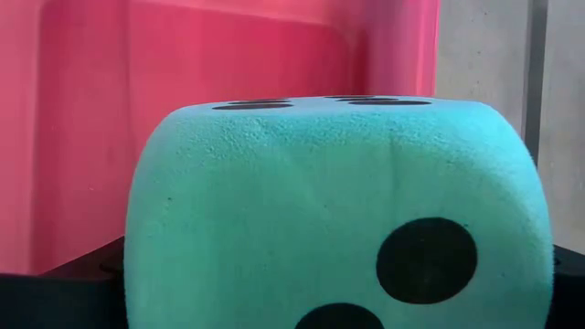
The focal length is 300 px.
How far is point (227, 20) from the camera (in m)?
0.165
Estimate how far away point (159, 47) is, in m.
0.159
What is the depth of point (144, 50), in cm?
15.8
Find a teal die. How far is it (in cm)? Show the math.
Pixel: (335, 211)
Endpoints: (128, 212), (547, 212)
Apparent span = 547 - 128 = 419 px
Physical span ~ 7.7 cm
Depth = focal length * physical span / apparent span = 300 * 7.7 / 419 = 5.5 cm
